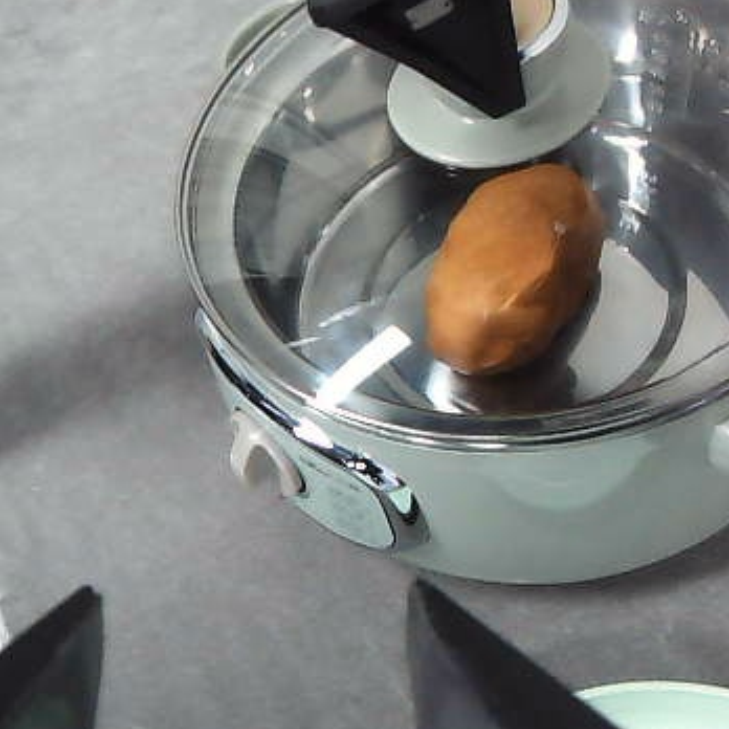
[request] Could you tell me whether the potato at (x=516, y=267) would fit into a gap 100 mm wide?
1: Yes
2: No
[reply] 1
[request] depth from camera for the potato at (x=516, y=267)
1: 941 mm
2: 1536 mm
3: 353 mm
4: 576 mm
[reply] 3
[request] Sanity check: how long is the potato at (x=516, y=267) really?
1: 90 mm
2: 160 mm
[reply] 1
